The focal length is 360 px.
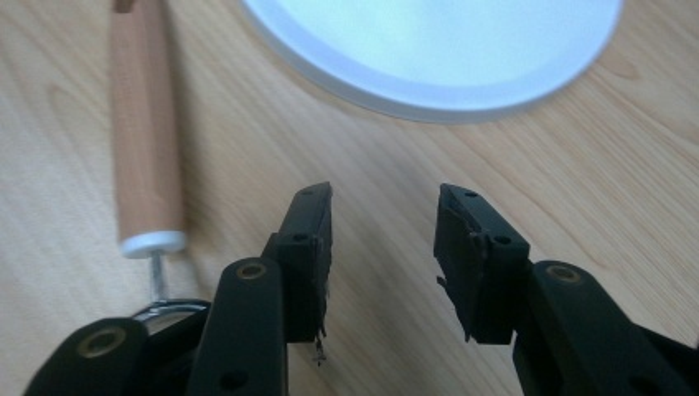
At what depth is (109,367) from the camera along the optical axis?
0.050m

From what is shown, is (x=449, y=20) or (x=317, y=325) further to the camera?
(x=449, y=20)

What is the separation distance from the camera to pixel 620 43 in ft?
0.626

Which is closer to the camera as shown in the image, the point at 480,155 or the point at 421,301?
the point at 421,301

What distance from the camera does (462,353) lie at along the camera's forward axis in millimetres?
140

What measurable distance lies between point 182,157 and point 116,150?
2.5 cm

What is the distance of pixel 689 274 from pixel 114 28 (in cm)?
26.8

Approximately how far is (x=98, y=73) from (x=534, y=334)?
17.8cm

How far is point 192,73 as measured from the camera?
0.504 feet

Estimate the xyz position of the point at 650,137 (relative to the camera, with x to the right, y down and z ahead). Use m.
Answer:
(0.153, -0.030, 0.180)

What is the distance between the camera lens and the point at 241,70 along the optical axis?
157 millimetres

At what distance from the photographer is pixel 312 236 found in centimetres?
7.6

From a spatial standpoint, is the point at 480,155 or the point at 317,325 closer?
the point at 317,325

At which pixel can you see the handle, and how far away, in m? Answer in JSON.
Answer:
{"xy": [147, 165], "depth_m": 0.119}

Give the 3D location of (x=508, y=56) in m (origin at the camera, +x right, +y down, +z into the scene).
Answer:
(0.075, -0.066, 0.167)

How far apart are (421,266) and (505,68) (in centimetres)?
9.9

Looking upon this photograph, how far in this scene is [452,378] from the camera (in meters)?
0.137

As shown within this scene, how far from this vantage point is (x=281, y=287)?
2.57 inches
